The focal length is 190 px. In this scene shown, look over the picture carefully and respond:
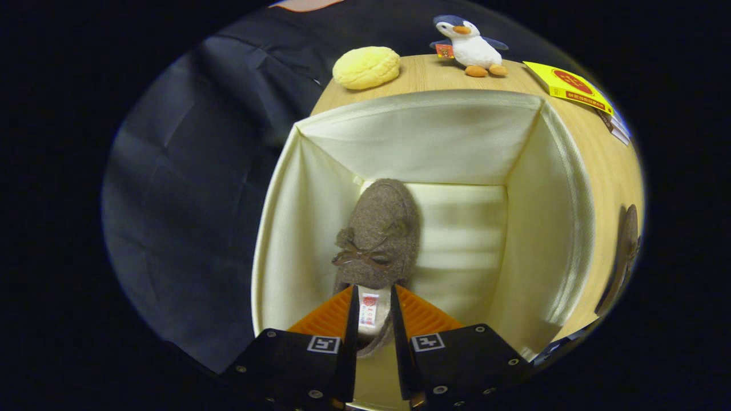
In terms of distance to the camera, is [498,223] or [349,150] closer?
[349,150]

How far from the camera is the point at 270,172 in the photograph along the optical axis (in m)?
0.678

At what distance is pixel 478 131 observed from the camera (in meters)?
0.107

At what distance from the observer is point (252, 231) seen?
599 millimetres

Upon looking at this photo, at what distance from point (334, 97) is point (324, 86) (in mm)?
429

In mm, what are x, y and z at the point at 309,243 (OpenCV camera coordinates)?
(-57, 32, 164)

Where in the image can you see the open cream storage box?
(434,136)

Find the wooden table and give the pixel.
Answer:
(605,165)

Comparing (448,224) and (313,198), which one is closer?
(313,198)

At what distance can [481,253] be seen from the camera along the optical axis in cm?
19.3

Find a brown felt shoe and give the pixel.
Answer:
[380,234]

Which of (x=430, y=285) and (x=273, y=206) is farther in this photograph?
(x=430, y=285)

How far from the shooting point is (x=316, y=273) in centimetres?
17.4

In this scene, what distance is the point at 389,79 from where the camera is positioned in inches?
12.44

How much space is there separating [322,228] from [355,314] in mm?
105

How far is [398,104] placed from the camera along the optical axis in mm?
99

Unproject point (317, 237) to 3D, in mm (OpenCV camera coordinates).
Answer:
(-52, 27, 175)

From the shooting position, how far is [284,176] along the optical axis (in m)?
0.135

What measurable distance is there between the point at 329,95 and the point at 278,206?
0.466 metres

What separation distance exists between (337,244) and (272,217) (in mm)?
86
